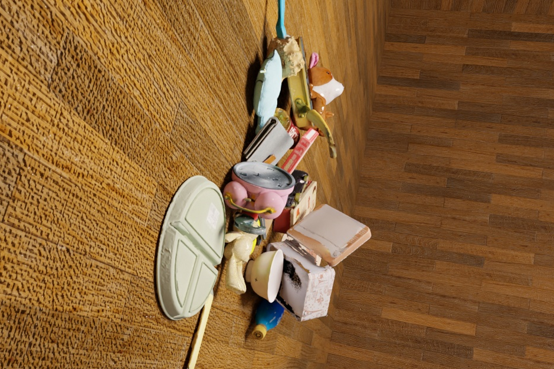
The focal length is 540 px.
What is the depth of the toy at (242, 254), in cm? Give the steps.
Endpoints: (246, 217), (229, 289)
Actual span: about 13.8 cm
Span in the image = sqrt((246 - 229)^2 + (289 - 217)^2) = 74 px
Depth = focal length * actual span / span in the image = 540 * 13.8 / 74 = 100.7 cm
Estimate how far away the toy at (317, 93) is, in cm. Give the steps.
Endpoints: (293, 76), (326, 119)
Actual span: about 14.1 cm
Span in the image = sqrt((326 - 293)^2 + (119 - 76)^2) = 54 px
Depth = focal length * actual span / span in the image = 540 * 14.1 / 54 = 141.0 cm
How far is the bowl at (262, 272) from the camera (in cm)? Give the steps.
Endpoints: (270, 250), (270, 302)
Actual span: about 11.5 cm
Span in the image = 302 - 250 = 52 px
Depth = focal length * actual span / span in the image = 540 * 11.5 / 52 = 119.4 cm
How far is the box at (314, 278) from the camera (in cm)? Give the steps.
Endpoints: (340, 211), (285, 308)
Actual span: about 26.2 cm
Span in the image = sqrt((340 - 285)^2 + (308 - 211)^2) = 112 px
Depth = focal length * actual span / span in the image = 540 * 26.2 / 112 = 126.3 cm
